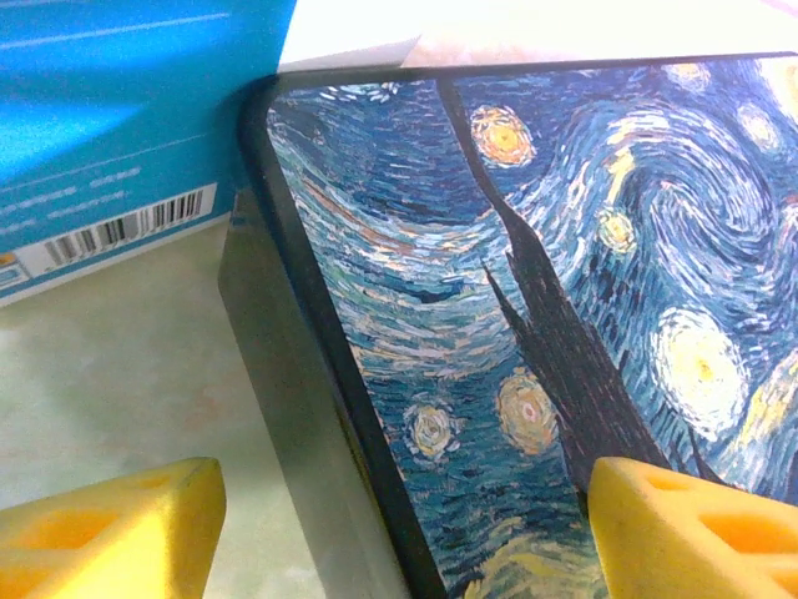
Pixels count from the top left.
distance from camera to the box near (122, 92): 8.1 centimetres
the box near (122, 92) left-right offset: left 4.7 centimetres
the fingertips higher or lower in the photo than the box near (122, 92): lower
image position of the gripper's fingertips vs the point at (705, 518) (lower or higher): higher
